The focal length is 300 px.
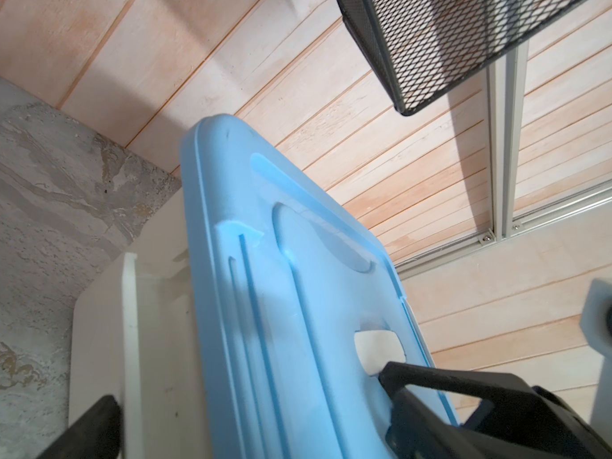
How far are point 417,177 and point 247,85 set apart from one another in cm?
36.8

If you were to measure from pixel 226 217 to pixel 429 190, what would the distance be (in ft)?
1.90

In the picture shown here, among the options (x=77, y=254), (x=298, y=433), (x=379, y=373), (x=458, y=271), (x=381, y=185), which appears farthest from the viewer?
(x=458, y=271)

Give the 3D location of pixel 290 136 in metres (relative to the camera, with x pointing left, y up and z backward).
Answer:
(0.025, 0.114, -0.397)

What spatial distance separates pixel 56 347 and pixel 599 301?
31.6 cm

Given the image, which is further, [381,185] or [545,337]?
[545,337]

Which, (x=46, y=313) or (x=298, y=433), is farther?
(x=46, y=313)

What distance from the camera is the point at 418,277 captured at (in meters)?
0.90

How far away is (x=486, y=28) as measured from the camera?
0.623 feet

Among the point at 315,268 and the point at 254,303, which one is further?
the point at 315,268

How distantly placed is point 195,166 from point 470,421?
210mm

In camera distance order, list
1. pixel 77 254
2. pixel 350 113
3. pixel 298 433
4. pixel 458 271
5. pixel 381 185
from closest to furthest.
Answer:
pixel 298 433 → pixel 77 254 → pixel 350 113 → pixel 381 185 → pixel 458 271

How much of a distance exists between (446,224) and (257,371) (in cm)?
76.8

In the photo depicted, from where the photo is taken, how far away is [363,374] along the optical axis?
17.3cm

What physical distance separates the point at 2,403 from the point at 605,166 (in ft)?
3.27

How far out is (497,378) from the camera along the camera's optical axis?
0.636 feet

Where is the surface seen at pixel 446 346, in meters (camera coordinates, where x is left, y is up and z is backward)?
(-0.350, -0.282, -0.831)

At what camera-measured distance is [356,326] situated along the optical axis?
0.20 m

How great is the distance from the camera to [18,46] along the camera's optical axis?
0.699ft

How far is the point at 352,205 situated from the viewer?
0.59 metres

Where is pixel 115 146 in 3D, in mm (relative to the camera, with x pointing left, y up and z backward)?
(214, 87, -306)

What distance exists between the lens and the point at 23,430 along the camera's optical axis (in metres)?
0.15

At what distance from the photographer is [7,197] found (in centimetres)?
19.0
